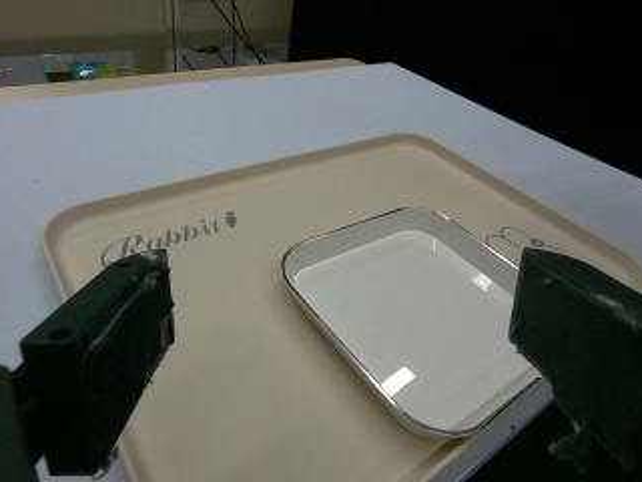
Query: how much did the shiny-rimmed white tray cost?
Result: can't tell from the photo
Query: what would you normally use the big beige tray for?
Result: carrying or serving food and drinks
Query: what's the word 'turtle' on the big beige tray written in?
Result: it says 'rabbit', in grey lettering
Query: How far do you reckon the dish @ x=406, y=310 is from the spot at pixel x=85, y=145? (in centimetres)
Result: 32.0
